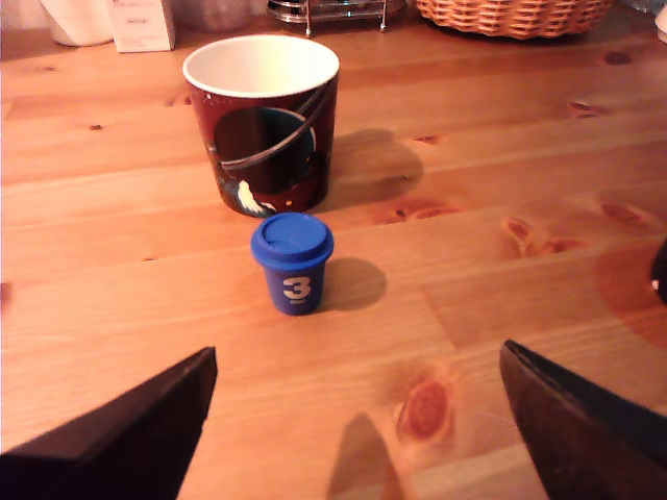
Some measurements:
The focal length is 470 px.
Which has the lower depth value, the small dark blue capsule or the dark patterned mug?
the small dark blue capsule
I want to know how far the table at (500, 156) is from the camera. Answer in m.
0.338 m
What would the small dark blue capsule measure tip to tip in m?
0.048 m
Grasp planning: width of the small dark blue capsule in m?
0.028 m
